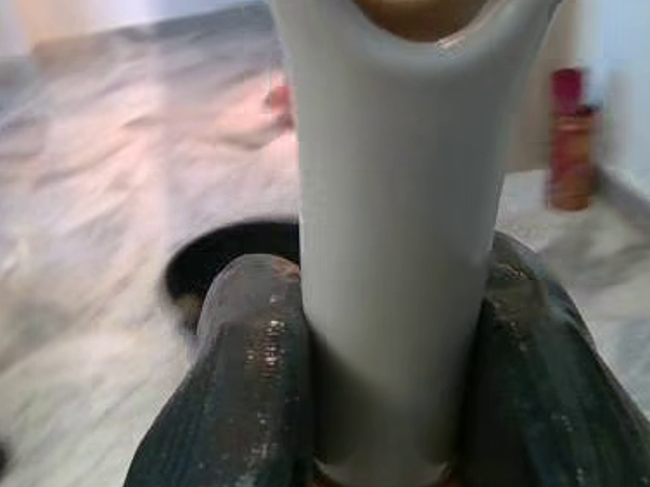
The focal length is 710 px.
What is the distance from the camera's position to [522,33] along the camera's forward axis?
61mm

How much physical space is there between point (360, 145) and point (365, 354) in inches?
0.94

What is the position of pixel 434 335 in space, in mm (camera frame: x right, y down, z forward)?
(12, 10, 75)

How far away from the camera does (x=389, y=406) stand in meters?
0.08

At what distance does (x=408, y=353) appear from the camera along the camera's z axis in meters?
0.07

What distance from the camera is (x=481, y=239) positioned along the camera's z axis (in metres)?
0.07

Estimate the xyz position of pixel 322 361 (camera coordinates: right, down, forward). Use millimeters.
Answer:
(0, 13, 79)

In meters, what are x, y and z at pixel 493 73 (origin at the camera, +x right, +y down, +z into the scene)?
(0.015, -0.015, 0.061)

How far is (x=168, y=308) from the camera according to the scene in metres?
0.98

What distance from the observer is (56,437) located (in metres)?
1.16

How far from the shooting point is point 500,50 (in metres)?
0.06

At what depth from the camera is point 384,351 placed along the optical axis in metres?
0.07

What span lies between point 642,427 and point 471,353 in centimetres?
1.9

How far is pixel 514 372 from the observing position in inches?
2.79
